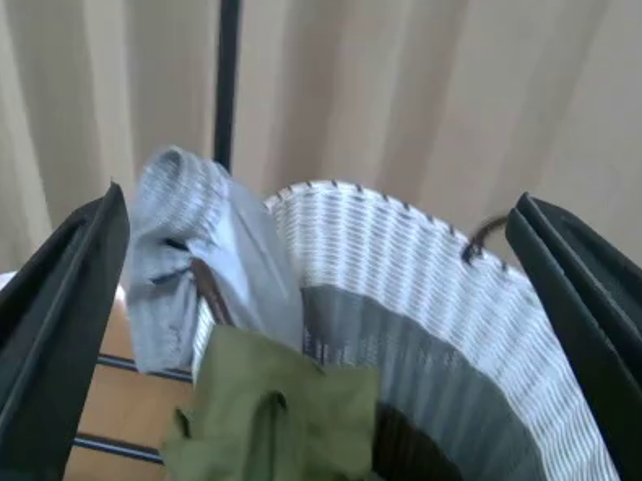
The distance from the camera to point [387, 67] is 0.753 m.
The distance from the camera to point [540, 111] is 0.812 m.
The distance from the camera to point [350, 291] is 0.705 m.
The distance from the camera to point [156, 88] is 0.775 m.
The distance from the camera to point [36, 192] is 0.873 m.
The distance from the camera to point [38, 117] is 0.771 m.
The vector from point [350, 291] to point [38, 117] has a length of 0.538 m.
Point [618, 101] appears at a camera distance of 0.814 m.
